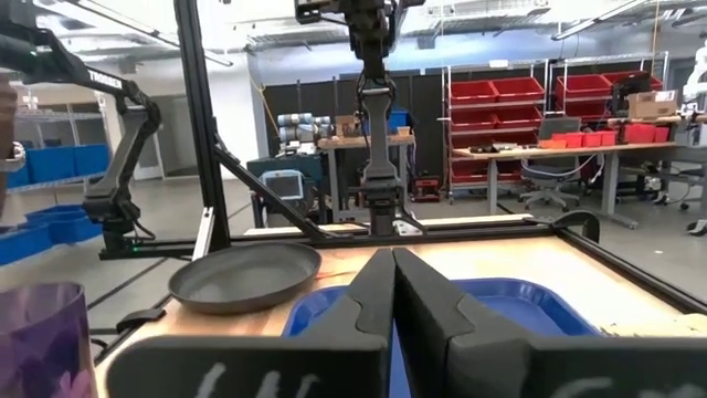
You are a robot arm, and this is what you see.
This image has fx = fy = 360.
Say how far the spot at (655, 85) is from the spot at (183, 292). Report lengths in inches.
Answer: 185.2 inches
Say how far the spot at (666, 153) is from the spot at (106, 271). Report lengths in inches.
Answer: 184.8 inches
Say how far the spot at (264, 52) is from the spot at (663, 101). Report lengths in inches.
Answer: 173.7 inches
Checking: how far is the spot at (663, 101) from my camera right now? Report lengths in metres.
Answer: 3.040 metres
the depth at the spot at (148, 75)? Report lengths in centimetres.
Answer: 464.9 centimetres
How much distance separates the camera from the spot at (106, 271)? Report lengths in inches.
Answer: 109.1 inches
